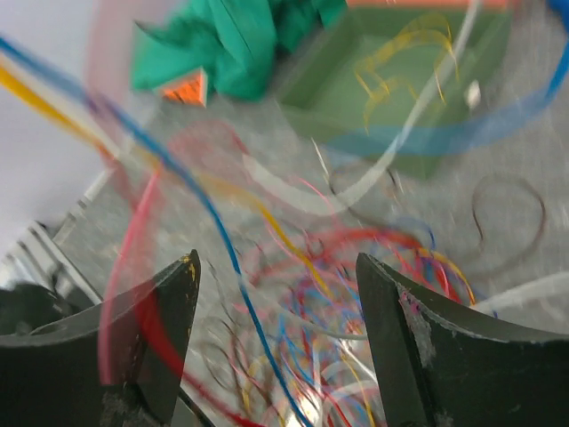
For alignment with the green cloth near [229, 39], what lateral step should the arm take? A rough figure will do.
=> 7 cm left.
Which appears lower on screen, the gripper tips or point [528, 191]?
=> The gripper tips.
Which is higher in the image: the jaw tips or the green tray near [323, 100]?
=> The green tray near [323, 100].
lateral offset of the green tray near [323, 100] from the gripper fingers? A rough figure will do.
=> 6 cm right.
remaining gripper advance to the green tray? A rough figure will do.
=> 35 cm.
